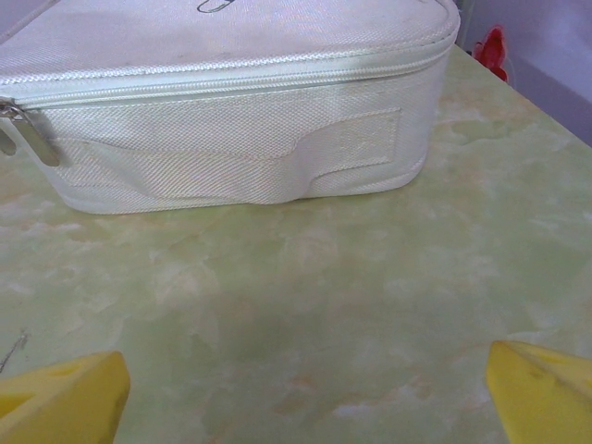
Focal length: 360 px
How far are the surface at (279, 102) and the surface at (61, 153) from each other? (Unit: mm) 121
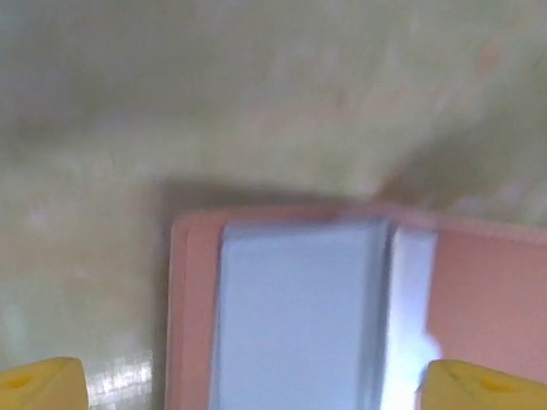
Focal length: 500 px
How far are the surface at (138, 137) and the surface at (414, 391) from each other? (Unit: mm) 141
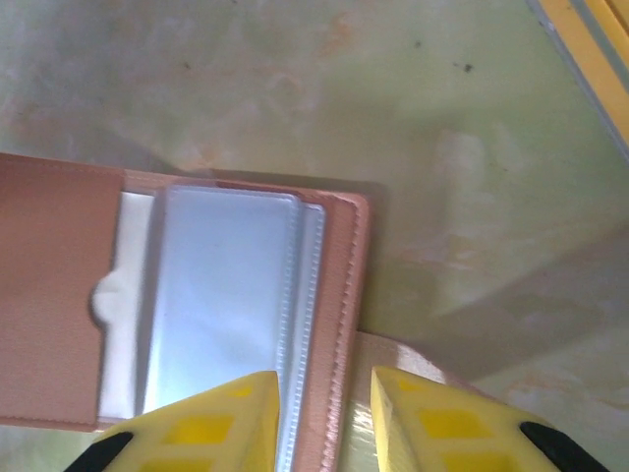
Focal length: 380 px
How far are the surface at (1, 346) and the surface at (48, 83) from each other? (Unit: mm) 130
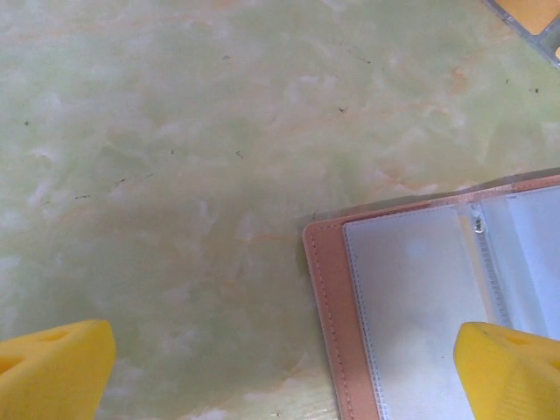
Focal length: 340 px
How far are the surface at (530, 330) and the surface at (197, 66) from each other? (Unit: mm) 190
